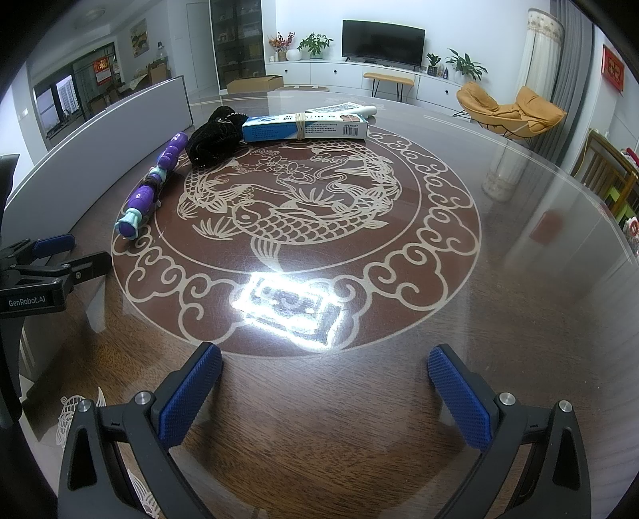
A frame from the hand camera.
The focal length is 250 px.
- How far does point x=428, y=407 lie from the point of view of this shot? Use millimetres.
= 100
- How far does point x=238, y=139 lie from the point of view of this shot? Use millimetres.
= 238
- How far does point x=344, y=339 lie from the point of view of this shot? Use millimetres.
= 122
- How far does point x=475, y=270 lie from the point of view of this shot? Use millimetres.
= 149
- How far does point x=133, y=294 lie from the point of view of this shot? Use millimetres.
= 136
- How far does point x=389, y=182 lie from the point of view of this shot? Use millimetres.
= 205
